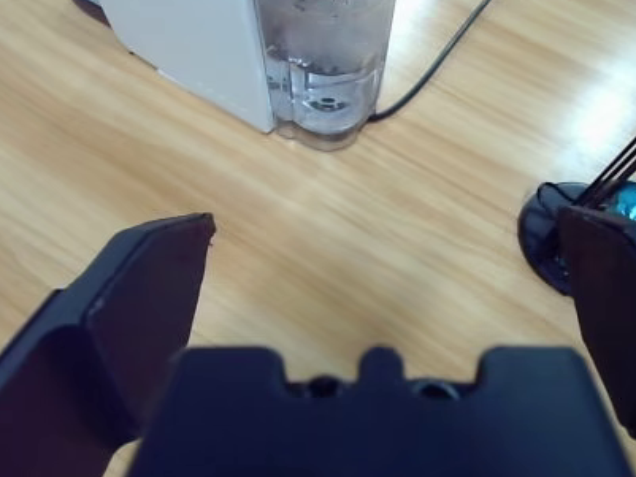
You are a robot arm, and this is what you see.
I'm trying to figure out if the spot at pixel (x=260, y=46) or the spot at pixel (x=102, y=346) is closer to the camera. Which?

That would be the spot at pixel (x=102, y=346).

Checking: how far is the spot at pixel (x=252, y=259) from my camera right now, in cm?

Around 37.8 centimetres.

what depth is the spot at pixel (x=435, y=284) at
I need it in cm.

It's about 36.6 centimetres away.

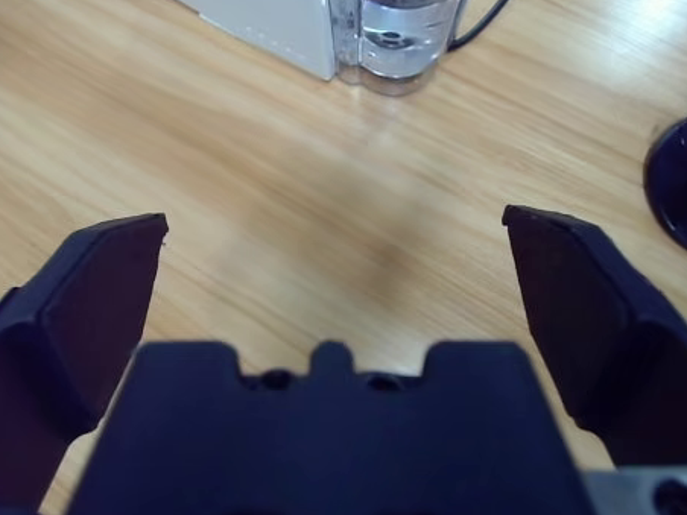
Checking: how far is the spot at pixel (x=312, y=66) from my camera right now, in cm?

Around 32.9 centimetres.

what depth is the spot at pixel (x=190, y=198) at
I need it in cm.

It's about 32.9 centimetres away.

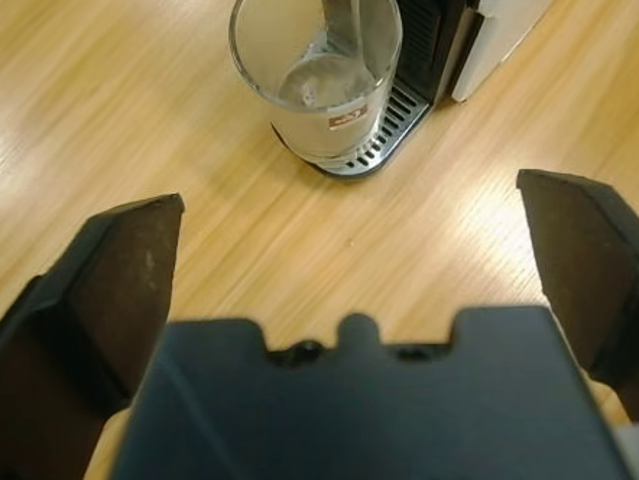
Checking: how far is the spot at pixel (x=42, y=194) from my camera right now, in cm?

Around 29.3 centimetres.

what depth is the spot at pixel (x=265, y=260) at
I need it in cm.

It's about 27.5 centimetres away.

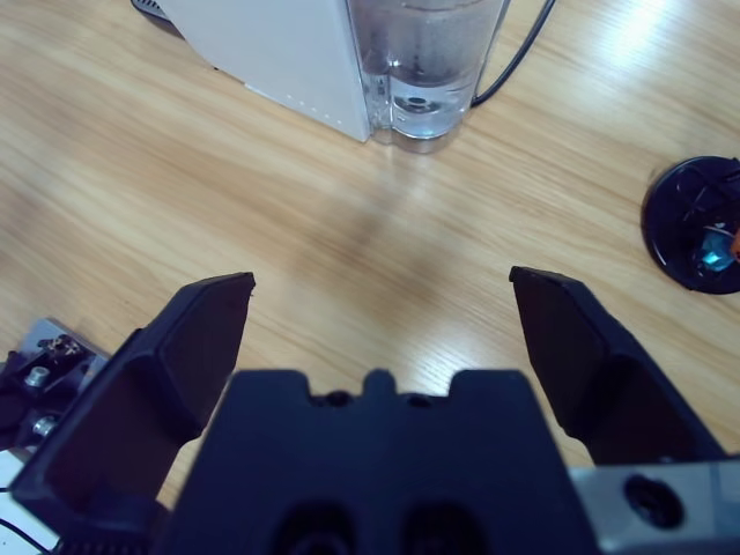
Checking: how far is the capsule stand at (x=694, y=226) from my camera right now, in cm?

Around 25.5 centimetres.

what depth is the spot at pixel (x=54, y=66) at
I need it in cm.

It's about 32.8 centimetres away.

